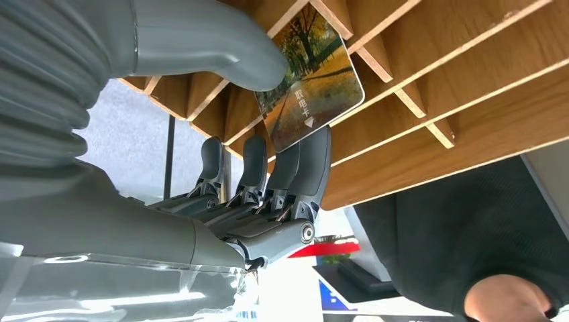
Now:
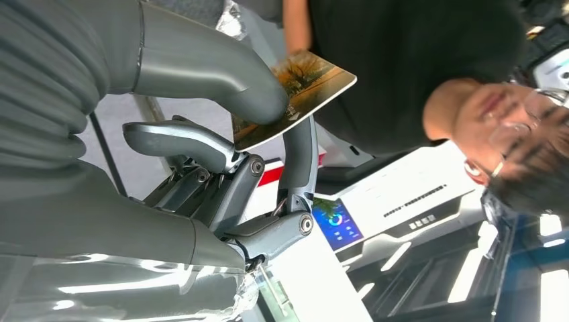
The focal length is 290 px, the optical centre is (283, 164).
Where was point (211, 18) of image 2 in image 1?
hidden
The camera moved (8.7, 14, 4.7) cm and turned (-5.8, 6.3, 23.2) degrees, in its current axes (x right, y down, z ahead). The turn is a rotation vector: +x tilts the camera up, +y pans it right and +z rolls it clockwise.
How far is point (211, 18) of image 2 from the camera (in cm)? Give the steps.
Same point in image 1: hidden, so can't triangulate
Depth ≈ 123.8 cm
